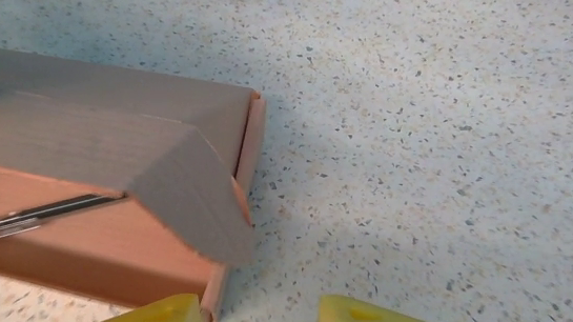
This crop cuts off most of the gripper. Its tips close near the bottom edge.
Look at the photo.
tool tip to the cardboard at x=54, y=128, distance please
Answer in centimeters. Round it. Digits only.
6

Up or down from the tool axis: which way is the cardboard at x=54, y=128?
up

